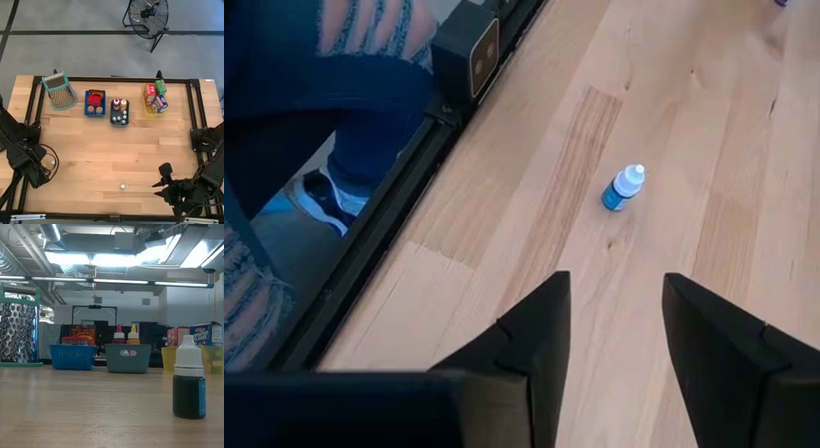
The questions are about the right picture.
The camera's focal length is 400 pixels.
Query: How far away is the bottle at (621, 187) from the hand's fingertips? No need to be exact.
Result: 7 inches
